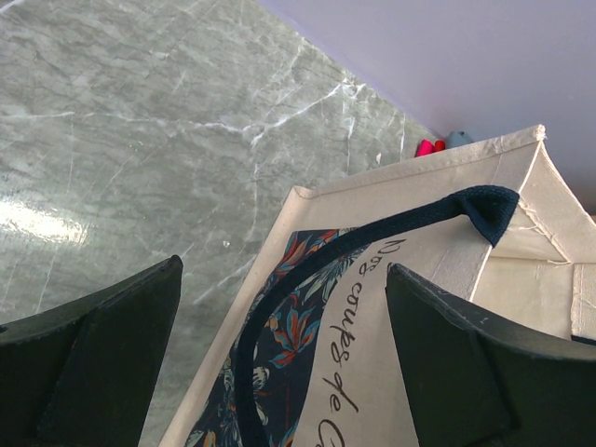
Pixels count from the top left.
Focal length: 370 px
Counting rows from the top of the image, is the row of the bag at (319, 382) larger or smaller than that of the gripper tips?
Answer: The row number is larger for the bag at (319, 382).
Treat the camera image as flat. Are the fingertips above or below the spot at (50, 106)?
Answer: The fingertips appear below the spot at (50, 106) in the camera image.
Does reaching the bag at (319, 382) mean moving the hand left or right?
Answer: Right, judging by the image.
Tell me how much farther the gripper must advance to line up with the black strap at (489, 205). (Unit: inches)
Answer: I'd say 1.7 in.
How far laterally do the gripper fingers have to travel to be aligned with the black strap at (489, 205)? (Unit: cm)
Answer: Best guess: 10.2 cm right.
